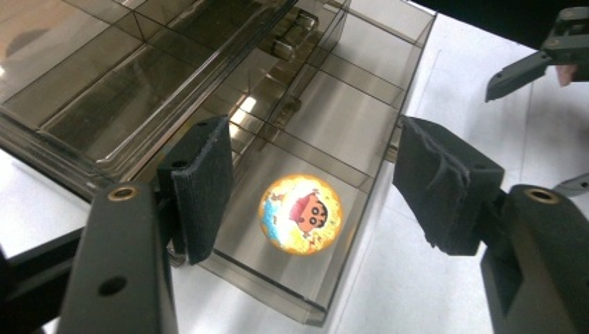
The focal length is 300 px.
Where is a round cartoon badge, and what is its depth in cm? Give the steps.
Location: (299, 212)
Edge pixels: (259, 214), (342, 214)
Size in pixels = 342 - 259 = 83 px
Real size ~ 4.3 cm
Depth = focal length * real size / size in pixels = 300 * 4.3 / 83 = 15.5 cm
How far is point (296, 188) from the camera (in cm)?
16.2
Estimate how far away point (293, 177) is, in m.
0.168
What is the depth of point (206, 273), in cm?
17.7
